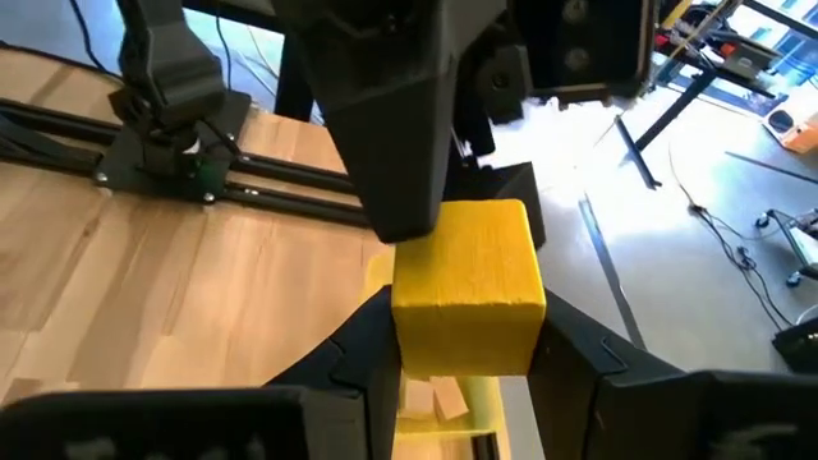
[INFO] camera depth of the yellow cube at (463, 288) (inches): 3
